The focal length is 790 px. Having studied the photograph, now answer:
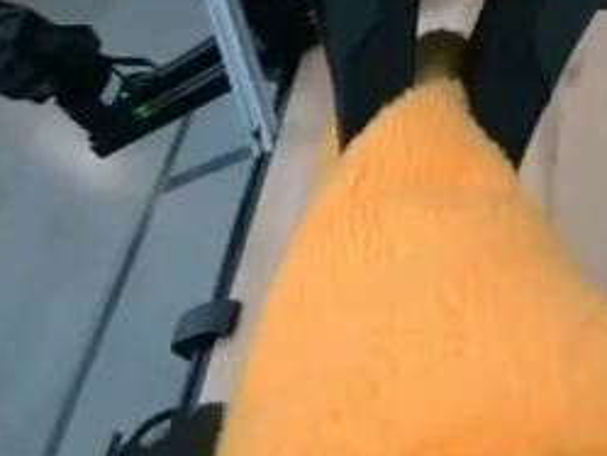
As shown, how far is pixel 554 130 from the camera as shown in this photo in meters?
0.432

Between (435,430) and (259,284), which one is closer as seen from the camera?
(435,430)

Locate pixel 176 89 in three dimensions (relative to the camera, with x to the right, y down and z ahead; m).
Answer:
(-0.124, -0.133, 0.779)

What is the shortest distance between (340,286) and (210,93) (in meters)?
0.693

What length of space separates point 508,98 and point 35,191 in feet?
11.906

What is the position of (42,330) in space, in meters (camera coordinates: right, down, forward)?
(-0.915, 0.360, 2.717)

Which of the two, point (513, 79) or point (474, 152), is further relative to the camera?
point (513, 79)

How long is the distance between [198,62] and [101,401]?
5.477 feet

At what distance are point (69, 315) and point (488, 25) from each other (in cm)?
267.8

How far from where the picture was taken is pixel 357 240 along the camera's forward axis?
0.080m

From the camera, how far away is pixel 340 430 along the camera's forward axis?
5.9 cm

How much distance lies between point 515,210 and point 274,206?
49.3 cm

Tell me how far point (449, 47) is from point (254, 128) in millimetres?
507

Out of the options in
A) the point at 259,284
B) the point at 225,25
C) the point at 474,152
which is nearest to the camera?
the point at 474,152

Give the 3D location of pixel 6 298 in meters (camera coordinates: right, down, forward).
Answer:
(-1.175, 0.281, 3.065)

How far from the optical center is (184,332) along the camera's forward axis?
53.6cm

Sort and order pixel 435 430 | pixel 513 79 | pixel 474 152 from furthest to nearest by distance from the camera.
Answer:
pixel 513 79
pixel 474 152
pixel 435 430

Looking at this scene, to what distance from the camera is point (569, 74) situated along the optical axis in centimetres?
45.1

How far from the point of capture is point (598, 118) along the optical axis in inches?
16.36

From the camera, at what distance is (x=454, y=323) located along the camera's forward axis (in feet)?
0.213

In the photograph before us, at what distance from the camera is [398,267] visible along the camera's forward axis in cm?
7.4

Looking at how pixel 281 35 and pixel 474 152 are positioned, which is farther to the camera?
pixel 281 35

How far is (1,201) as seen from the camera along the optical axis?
12.264ft
